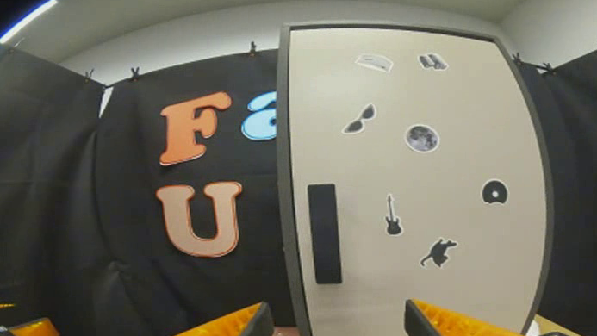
Of point (381, 65) and point (224, 151), the more distant from the viewpoint is point (224, 151).
Going straight from point (206, 146) to point (463, 70) covers 31.3 inches.
As far as I can tell, point (146, 252) is 30.5 inches from the camera.
The z-distance from the camera to point (537, 279) is 9.6 inches.
Looking through the camera, point (538, 127) is about 10.6 inches away.
The depth of point (463, 70) is 12.4 inches.
The 3D distance between point (538, 127) and point (381, 65) comes to 11.0 inches.
